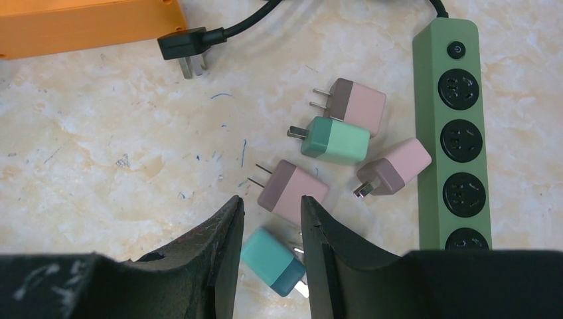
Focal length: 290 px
- please estimate depth for the green power strip @ (454, 212)
Roughly is fine.
- 23 centimeters
- By how much, and which way, is the green power strip @ (454, 212) off to the side of the gripper? Roughly is fine.
- Right: 14 centimeters
- How far do I shift left or right to line up with the orange plastic power strip @ (48, 26)? Roughly is fine.
- Left: 17 centimeters
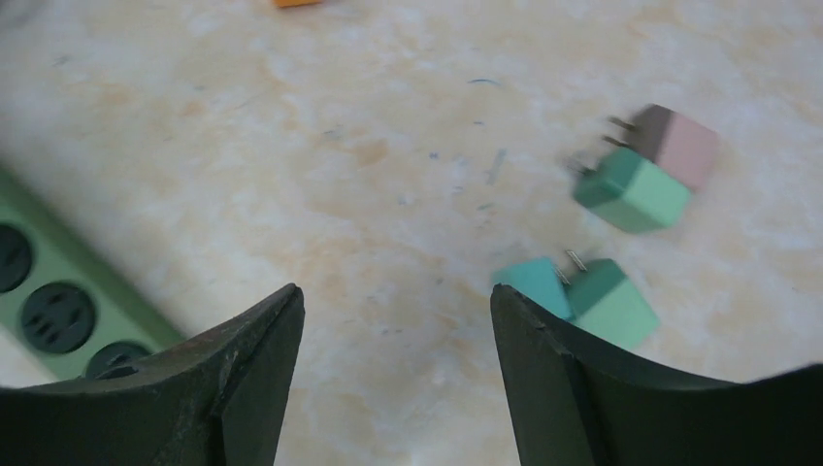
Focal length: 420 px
- please estimate depth for the green power strip @ (76, 315)
Roughly is fine.
- 21 centimeters
- By how much, and which way, is the green power strip @ (76, 315) off to the side of the gripper? Roughly is fine.
- Left: 16 centimeters
